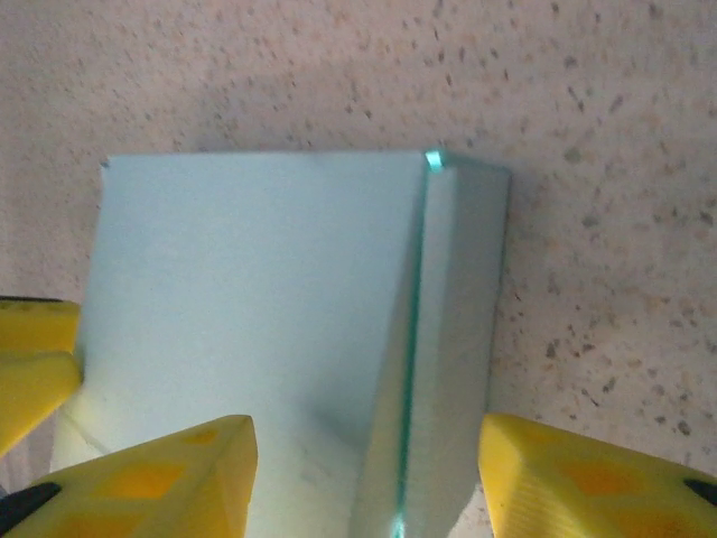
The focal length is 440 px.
Estimate depth: pixel (443, 166). Round it.
0.09 m
Tell me how far it is between pixel (74, 358) and the paper box @ (258, 291). Round it.
0.10 m
Compared with pixel (74, 358), is pixel (640, 89) closer to the camera? Yes or no?
yes
What depth would a depth sensor at the camera report for pixel (559, 82)? Round it.
0.11 m
Estimate how far from the lens pixel (207, 508) is. Round it.
0.07 m
distance from camera to pixel (564, 381)? Round it.
0.12 m
